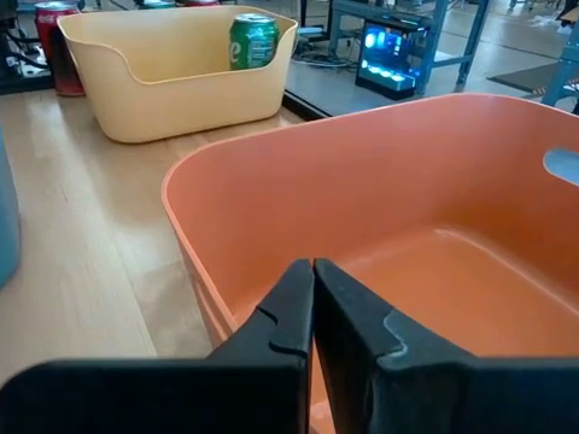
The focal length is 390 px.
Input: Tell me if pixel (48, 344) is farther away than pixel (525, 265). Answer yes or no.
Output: No
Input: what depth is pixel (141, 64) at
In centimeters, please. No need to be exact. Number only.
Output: 53
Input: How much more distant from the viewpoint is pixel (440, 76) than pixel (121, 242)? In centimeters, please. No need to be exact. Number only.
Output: 325
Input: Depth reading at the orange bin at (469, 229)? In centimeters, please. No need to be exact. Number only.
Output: 34
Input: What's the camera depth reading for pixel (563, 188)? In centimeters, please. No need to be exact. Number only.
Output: 28
